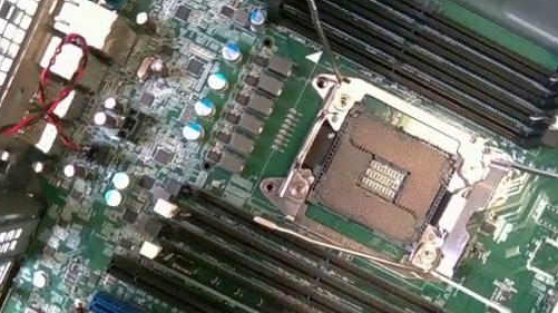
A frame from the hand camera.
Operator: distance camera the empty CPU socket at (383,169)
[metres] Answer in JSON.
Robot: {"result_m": 0.213}
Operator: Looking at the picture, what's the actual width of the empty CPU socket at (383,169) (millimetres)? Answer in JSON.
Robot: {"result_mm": 56}
